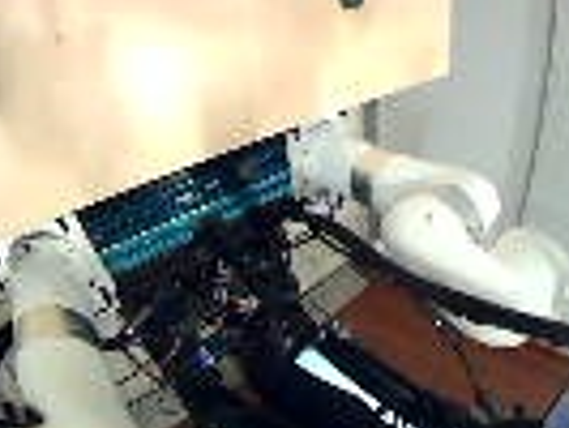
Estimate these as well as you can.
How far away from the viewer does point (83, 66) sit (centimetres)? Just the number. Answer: 28.6
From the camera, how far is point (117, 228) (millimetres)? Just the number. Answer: 436
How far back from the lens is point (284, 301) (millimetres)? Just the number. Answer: 413
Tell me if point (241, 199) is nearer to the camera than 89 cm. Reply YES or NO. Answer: YES
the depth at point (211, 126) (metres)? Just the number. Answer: 0.397
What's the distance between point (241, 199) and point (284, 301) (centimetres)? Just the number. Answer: 18.8
